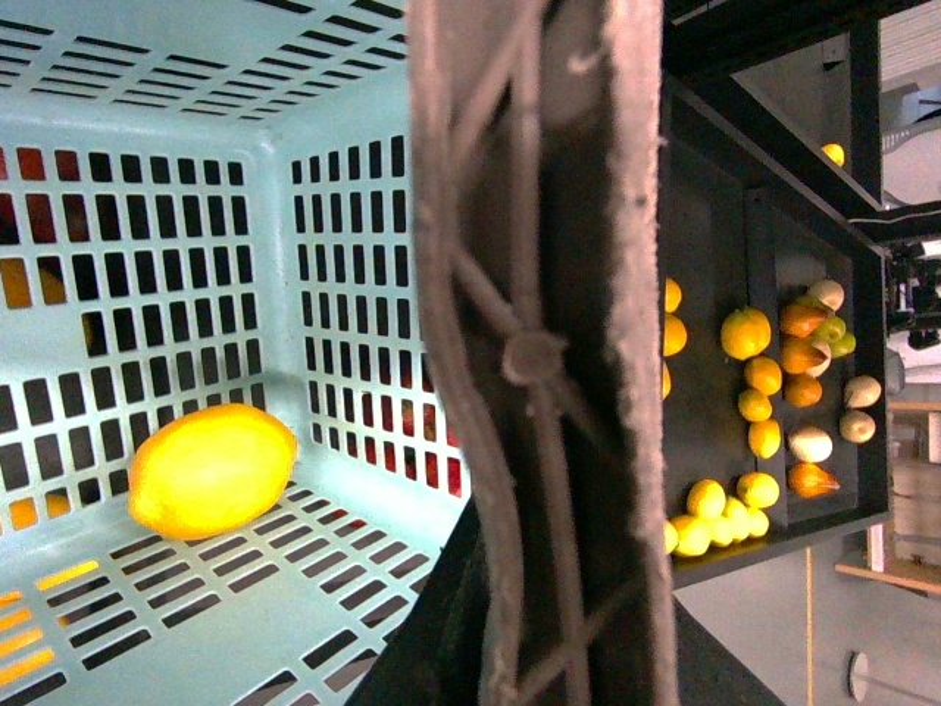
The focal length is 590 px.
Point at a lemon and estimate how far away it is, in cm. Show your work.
Pixel: (210, 471)
Edge pixels: (191, 412), (230, 529)
Size in pixels = √((230 − 191)² + (529 − 412)²) = 123 px
True size ≈ 6.1 cm
Distance from the camera = focal length × true size ÷ size in pixels = 590 × 6.1 ÷ 123 = 29.3 cm
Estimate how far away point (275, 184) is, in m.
0.33
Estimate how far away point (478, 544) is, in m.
0.08
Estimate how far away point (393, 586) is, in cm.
27.3
